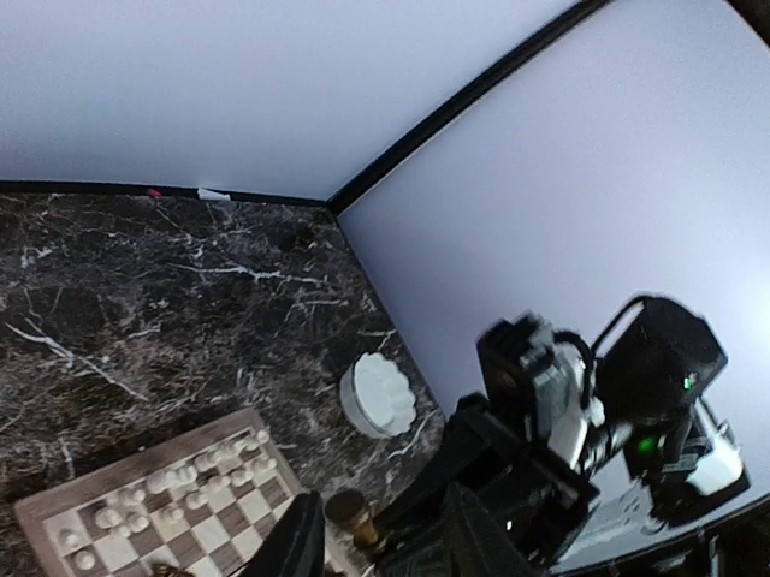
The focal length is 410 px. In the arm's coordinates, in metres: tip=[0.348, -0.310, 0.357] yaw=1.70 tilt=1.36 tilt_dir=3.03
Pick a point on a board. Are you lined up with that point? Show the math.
Board: pixel (218, 535)
Where the gripper would land, going straight down: (101, 555)
Offset right in the image ≈ 0.105 m
Offset up in the image ≈ 0.055 m
Image right, in the arm's axes = (cos(yaw), sin(yaw)) = (cos(1.70), sin(1.70)) = (-0.129, 0.992)
Image up, in the arm's axes = (-sin(yaw), cos(yaw)) = (-0.992, -0.129)
Move = offset right · image right + offset up · image up = 0.105 · (-0.129, 0.992) + 0.055 · (-0.992, -0.129) = (-0.068, 0.097) m
New position = tip + move = (0.348, -0.310) + (-0.068, 0.097) = (0.280, -0.213) m
Length of the move = √((-0.068)² + 0.097²) = 0.118 m
Lined up (within 0.02 m)? 0.118 ≥ 0.02, so no
